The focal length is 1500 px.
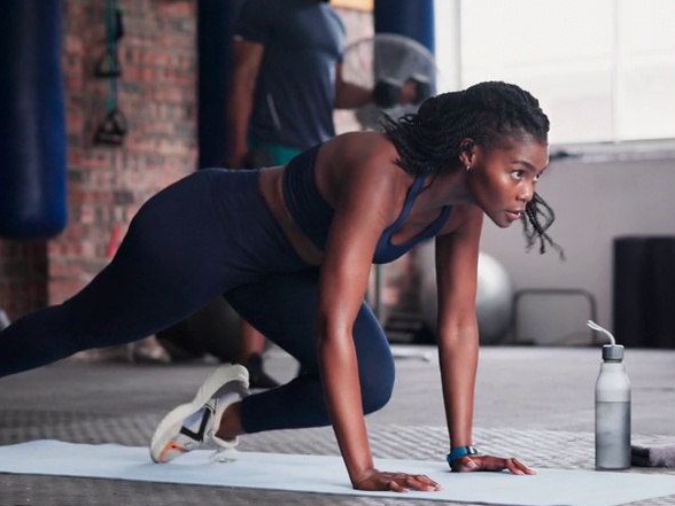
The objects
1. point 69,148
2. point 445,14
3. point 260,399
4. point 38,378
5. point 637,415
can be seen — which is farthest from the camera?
point 445,14

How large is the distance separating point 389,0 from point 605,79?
2758 mm

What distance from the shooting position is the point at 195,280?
290 centimetres

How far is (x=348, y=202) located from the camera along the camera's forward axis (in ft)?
8.56

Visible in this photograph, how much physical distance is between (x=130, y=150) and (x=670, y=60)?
345 cm

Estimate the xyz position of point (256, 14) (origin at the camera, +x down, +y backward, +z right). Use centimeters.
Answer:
(-83, -523, -28)

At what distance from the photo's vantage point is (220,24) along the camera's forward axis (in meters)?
6.79

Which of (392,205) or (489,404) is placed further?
(489,404)

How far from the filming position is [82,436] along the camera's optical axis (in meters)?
3.94

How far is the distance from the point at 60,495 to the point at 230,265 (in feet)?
1.77

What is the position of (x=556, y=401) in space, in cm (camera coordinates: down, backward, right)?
(50, -506, 74)

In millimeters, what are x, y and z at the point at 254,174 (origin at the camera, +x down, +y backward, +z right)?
(-155, -2991, -165)

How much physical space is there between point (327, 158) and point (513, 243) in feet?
23.8

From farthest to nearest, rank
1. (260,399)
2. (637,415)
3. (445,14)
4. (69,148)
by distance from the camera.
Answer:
(445,14) > (69,148) > (637,415) > (260,399)

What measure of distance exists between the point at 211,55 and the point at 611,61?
11.8 feet

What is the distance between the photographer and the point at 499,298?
9301 mm

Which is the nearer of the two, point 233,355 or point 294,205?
point 294,205

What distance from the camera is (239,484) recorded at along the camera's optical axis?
2.88 meters

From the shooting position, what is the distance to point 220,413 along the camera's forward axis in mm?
3202

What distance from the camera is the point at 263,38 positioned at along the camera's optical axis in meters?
5.22

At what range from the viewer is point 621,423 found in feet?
9.93

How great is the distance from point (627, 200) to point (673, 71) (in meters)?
0.86
